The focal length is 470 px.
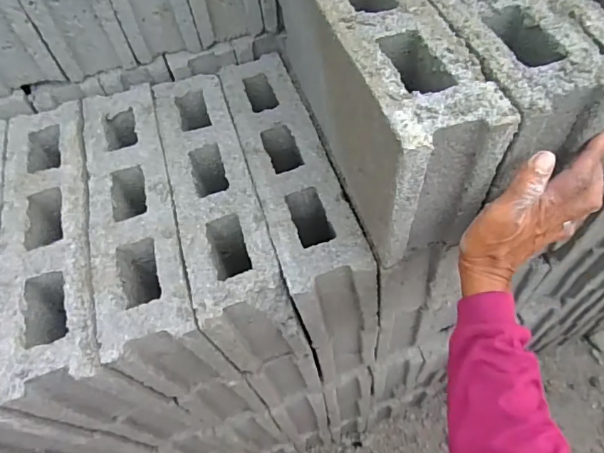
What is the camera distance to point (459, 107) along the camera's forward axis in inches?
13.72

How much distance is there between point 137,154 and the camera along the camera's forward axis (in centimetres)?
62.4

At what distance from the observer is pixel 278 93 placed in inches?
26.50

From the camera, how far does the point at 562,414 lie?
1334 millimetres

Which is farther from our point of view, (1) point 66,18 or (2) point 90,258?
(1) point 66,18

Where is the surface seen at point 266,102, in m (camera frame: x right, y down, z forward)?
(-0.052, -0.187, 0.713)

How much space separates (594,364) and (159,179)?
1.421 m

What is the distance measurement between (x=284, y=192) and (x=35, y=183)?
1.026 feet

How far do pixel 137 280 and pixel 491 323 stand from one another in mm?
406

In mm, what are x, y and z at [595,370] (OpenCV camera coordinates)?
(898, 442, 1378)

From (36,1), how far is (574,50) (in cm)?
60.4

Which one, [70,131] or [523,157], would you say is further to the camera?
[70,131]

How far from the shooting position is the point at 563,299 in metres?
0.867

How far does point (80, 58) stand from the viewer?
675mm

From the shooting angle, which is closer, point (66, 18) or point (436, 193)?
point (436, 193)

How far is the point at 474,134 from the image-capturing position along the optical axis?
36.1 cm

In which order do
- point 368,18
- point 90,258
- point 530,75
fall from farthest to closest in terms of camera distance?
point 90,258 > point 368,18 > point 530,75

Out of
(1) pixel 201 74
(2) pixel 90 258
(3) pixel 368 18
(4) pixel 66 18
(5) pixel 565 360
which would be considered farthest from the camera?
(5) pixel 565 360

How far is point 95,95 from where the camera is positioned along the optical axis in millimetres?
697

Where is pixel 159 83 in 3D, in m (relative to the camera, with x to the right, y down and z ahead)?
(-0.209, -0.211, 0.711)

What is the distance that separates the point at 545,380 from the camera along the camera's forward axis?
4.561ft

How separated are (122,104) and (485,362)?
588 millimetres

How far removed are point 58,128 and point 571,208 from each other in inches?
25.11
